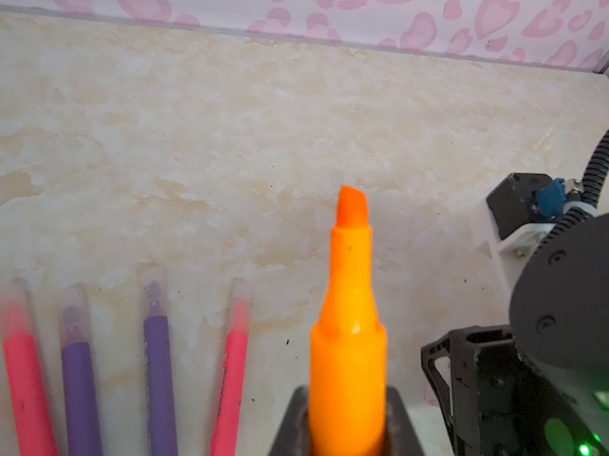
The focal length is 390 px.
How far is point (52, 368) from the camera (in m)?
0.243
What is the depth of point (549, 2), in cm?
62.1
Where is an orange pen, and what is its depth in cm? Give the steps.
Location: (348, 333)
Opposite edges: (311, 360), (386, 362)
Span in pixels = sqrt((386 - 311)^2 + (362 - 360)^2) = 75 px
Actual span: about 1.4 cm
Distance = focal length * actual span / span in pixels = 390 * 1.4 / 75 = 7.3 cm
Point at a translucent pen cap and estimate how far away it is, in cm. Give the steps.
Location: (75, 326)
Opposite edges: (70, 285), (75, 342)
Span in pixels = sqrt((75 - 70)^2 + (342 - 285)^2) = 57 px
Actual span: about 3.7 cm
Distance = focal length * actual span / span in pixels = 390 * 3.7 / 57 = 25.3 cm
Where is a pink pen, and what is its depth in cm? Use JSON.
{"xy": [223, 445], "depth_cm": 23.5}
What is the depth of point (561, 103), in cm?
61.3
